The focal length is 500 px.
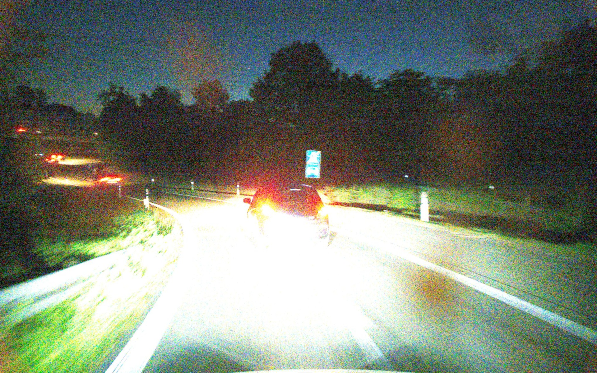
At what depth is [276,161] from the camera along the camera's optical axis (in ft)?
138

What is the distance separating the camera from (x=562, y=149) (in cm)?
1760

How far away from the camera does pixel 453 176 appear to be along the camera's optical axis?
5466cm

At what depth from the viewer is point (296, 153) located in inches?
1699

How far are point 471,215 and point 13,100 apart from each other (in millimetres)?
25343

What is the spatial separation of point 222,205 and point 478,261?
70.2 feet

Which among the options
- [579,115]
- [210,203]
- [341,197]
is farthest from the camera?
[341,197]

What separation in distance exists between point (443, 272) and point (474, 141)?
1841 inches

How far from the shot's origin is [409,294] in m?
6.95

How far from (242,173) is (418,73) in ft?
121

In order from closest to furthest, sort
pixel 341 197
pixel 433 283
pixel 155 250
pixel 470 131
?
pixel 433 283 → pixel 155 250 → pixel 341 197 → pixel 470 131

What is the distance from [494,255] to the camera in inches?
405

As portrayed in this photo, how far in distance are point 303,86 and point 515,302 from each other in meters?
36.3

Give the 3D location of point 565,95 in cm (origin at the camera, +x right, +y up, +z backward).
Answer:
(862, 277, -1655)

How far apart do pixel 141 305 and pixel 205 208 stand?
71.7 ft

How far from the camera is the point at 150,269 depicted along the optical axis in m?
7.71

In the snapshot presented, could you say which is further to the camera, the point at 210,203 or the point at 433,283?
the point at 210,203

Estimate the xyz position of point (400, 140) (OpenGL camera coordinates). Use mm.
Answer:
(6173, 2620, -31780)

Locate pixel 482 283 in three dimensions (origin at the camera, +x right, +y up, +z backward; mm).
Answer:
(2683, -1441, -7541)

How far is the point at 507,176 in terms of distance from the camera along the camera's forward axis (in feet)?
159

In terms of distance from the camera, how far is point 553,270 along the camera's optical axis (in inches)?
345

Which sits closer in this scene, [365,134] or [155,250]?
[155,250]
